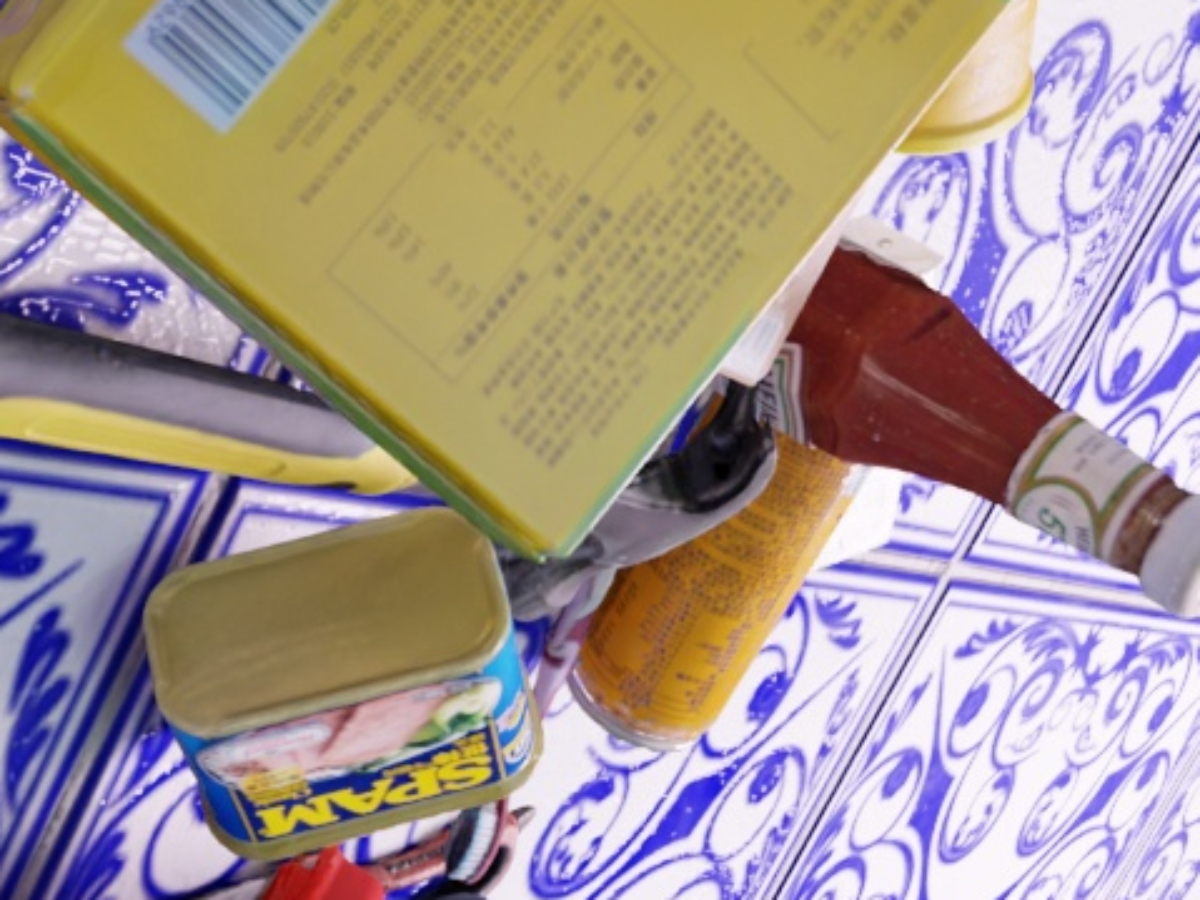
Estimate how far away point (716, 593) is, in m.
0.748
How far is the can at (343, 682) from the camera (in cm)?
63.8
